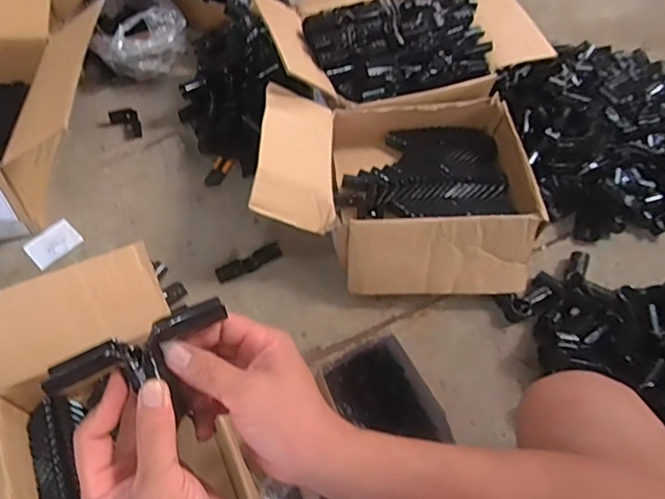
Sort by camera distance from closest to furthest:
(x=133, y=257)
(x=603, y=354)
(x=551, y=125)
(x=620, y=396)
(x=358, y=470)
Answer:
(x=358, y=470) < (x=620, y=396) < (x=133, y=257) < (x=603, y=354) < (x=551, y=125)

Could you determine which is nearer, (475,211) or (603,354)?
(603,354)

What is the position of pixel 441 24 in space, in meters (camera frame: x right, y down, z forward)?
(0.194, -0.420, 1.033)

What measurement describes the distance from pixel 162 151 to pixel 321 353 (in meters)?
0.54

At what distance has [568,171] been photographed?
42.14 inches

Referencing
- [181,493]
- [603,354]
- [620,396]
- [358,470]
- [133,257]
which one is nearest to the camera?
[181,493]

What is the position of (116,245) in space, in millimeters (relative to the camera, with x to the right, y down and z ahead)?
(-415, -8, 947)

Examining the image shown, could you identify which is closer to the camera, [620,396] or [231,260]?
[620,396]

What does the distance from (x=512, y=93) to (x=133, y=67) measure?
2.671ft

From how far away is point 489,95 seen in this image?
1.07 m

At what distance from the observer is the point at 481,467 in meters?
0.36

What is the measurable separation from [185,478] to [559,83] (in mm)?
1084

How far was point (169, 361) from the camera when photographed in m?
0.34

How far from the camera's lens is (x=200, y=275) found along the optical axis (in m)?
0.93

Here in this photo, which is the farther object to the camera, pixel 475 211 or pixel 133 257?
pixel 475 211

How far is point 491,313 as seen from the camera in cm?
95.7

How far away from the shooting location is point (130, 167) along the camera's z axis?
1.03m

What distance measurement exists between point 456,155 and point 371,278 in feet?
0.99

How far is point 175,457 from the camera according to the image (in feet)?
1.02

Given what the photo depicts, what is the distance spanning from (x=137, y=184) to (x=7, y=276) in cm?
30.3

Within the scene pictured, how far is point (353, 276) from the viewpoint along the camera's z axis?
0.90 meters

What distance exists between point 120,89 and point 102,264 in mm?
606

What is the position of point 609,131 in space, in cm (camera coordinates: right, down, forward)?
(51.4, -22.3, 110.3)
